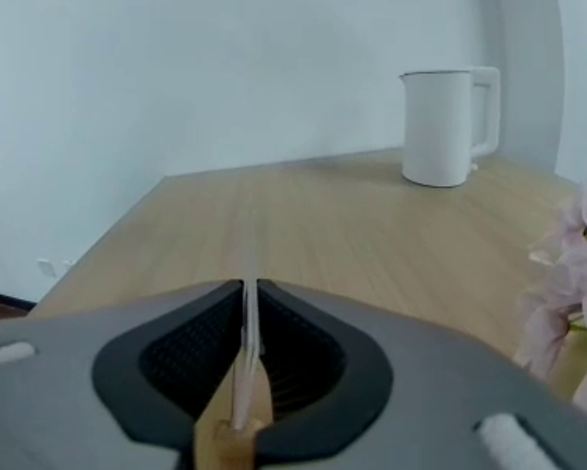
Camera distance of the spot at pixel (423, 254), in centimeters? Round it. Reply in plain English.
The range from the camera to the spot at pixel (423, 254) is 30 centimeters.
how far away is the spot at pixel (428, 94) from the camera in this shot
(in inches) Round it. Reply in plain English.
The spot at pixel (428, 94) appears at a camera distance of 15 inches.
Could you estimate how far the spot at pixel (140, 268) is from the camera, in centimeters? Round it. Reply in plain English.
In camera coordinates, the spot at pixel (140, 268) has a depth of 30 centimeters.
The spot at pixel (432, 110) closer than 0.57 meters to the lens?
Yes
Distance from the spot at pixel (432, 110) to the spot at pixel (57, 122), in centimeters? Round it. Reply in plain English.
The direct distance between the spot at pixel (57, 122) and the spot at pixel (432, 110) works out to 106 centimeters.
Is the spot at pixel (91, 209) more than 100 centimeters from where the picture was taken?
No
